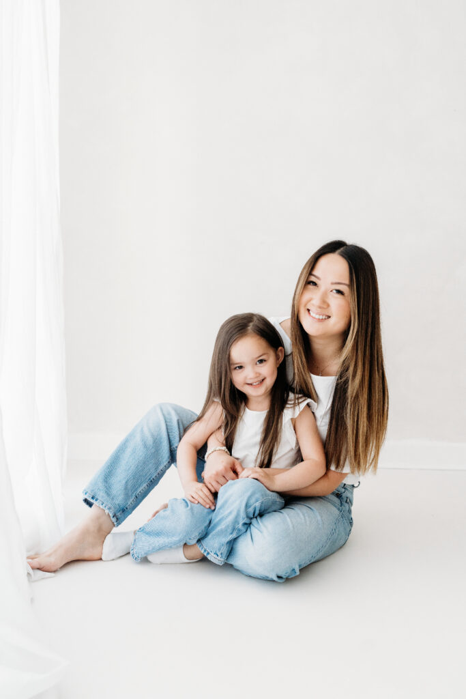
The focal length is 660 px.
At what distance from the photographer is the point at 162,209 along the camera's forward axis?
241 centimetres

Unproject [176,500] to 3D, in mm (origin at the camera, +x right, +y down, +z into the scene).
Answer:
(-120, 319, 1398)

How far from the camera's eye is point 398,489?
6.86 feet

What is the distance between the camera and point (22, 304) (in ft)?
4.49

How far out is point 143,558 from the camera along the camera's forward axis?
145cm

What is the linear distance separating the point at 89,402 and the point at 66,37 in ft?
4.40

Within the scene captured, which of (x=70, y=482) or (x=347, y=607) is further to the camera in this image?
(x=70, y=482)

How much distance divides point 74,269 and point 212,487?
1334mm

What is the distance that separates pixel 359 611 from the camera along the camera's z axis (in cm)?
122

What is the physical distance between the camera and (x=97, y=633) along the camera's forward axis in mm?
1105

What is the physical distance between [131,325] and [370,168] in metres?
1.03

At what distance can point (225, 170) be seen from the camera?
2.37 metres

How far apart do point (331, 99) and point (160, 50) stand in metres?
0.64

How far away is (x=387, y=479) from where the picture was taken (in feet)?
7.29

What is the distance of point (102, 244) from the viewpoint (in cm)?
244

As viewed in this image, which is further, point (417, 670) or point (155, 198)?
point (155, 198)

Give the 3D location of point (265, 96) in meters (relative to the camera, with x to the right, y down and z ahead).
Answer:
(0.12, -0.90, 2.34)

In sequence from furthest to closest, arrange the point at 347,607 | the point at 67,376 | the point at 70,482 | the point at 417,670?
the point at 67,376 → the point at 70,482 → the point at 347,607 → the point at 417,670

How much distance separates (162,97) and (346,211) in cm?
78

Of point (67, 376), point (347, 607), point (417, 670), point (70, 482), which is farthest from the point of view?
point (67, 376)

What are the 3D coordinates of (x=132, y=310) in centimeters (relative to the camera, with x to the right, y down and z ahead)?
(-37, -15, 246)

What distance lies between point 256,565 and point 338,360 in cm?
48

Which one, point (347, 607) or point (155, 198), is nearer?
point (347, 607)
